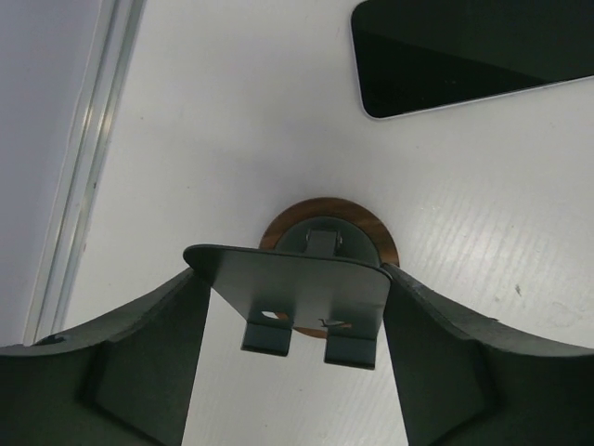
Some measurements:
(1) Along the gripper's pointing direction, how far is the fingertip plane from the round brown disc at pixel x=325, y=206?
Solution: Only counting the approach direction, the round brown disc at pixel x=325, y=206 is forward of the fingertip plane by 7.9 centimeters.
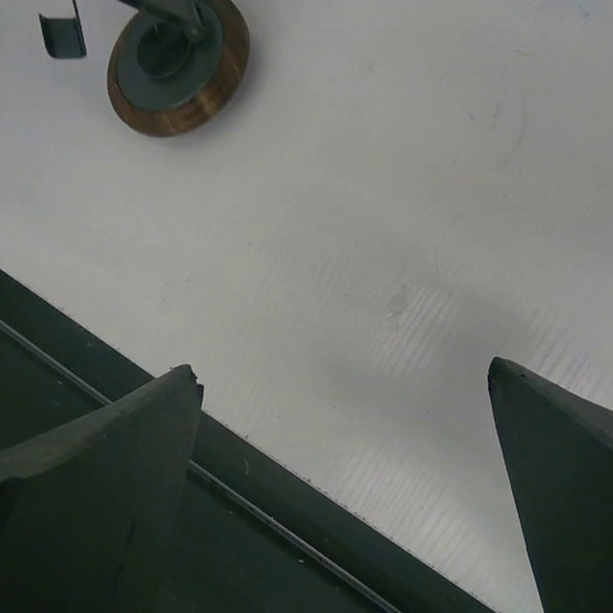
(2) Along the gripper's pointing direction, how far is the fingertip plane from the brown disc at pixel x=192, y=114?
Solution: Only counting the approach direction, the brown disc at pixel x=192, y=114 is forward of the fingertip plane by 18.5 centimeters.
